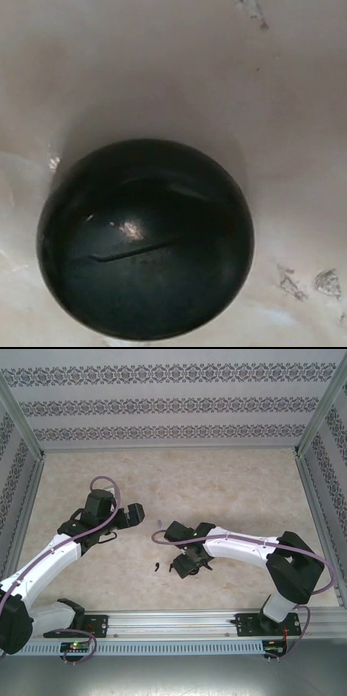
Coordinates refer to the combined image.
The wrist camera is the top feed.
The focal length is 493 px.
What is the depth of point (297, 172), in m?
0.123
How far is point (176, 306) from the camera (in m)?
0.113
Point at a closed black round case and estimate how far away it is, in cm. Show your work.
Pixel: (145, 237)
Opposite edges: (37, 240), (254, 240)
Apparent size = 254 − 37 = 217 px
Actual size ≈ 4.8 cm
Distance from the camera = focal length × actual size ÷ apparent size = 493 × 4.8 ÷ 217 = 10.9 cm
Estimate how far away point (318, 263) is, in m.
0.133
